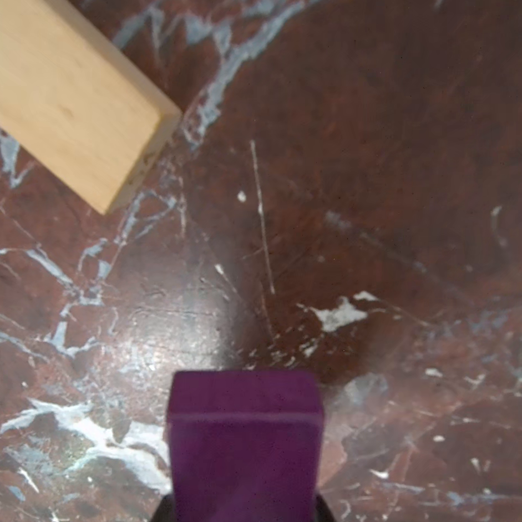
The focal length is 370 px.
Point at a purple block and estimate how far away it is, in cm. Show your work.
Location: (242, 417)
Edge pixels: (174, 493), (314, 492)
Size in the image = √((314 - 174)² + (493 - 492)²) = 140 px
Real size ≈ 2.7 cm
Distance = focal length · real size / size in the image = 370 · 2.7 / 140 = 7.1 cm
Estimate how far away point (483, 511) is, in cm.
11.8
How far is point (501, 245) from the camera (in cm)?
8.5
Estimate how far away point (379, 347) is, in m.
0.100
